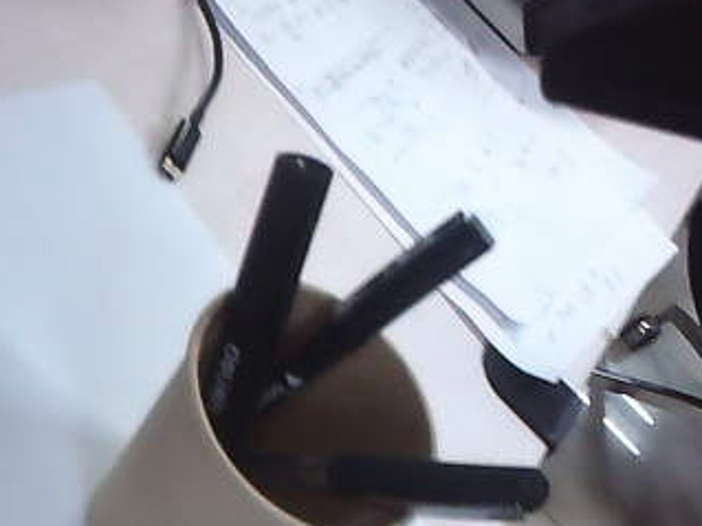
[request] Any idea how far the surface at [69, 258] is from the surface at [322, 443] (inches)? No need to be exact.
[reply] 5in
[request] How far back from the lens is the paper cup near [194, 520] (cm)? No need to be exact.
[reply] 25cm
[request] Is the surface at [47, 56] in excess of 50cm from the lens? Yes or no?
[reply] no
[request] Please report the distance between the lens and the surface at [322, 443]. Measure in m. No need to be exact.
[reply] 0.28m
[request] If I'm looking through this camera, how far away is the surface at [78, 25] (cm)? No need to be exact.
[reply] 43cm
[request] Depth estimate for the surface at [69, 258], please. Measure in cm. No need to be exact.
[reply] 35cm
